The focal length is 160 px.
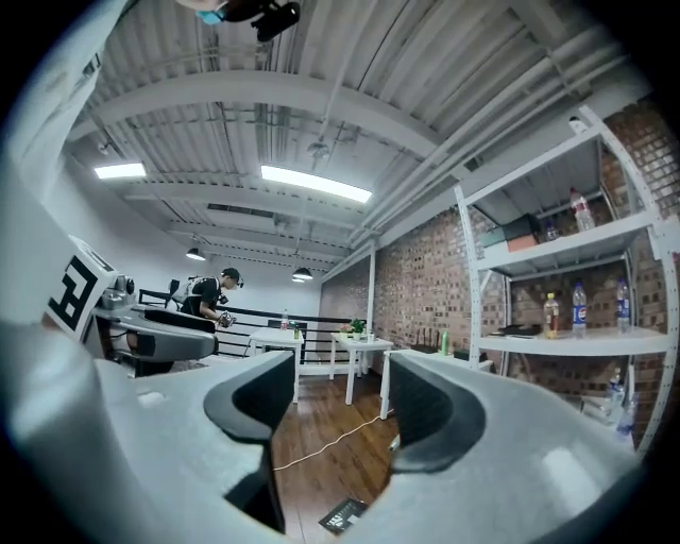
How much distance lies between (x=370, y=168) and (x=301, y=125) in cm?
101.5

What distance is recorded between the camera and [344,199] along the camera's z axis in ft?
8.59

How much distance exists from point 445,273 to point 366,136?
177.1cm

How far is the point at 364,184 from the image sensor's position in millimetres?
2223

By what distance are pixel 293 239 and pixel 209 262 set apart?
10.012ft

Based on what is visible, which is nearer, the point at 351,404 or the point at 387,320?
the point at 351,404

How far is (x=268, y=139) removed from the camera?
1.49 meters

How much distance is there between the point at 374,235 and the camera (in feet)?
10.63

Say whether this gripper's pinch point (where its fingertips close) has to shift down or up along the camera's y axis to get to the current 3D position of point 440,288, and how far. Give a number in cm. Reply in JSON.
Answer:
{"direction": "down", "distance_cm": 12.7}

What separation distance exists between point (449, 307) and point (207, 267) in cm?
611.0

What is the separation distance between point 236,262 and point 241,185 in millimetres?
3084

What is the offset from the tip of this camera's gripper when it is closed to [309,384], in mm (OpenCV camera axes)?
(-452, 1559, 1913)

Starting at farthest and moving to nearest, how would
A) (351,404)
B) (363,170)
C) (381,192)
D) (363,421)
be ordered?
(381,192) > (363,170) > (351,404) > (363,421)

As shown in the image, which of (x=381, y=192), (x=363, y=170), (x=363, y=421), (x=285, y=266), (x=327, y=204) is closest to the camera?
(x=363, y=421)

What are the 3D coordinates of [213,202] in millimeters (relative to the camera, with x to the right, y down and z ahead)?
(-2157, -1179, 2141)

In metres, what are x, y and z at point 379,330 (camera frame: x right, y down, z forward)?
(0.664, 1.016, 2.650)

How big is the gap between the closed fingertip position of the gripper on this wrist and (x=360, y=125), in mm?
1647

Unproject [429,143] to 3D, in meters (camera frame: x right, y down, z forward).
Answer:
(0.821, -1.198, 1.143)

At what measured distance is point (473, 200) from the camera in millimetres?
767

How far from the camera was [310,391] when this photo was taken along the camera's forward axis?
1811 mm

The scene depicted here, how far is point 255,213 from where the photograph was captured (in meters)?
2.75

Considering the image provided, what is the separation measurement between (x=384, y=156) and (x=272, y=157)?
144.1 cm

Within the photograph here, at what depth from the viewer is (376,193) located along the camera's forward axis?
94.26 inches

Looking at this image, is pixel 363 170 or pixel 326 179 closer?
pixel 326 179

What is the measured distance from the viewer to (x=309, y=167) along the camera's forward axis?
6.309ft

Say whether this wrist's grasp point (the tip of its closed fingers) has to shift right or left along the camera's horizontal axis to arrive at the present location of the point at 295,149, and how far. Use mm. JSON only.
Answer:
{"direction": "left", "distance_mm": 554}
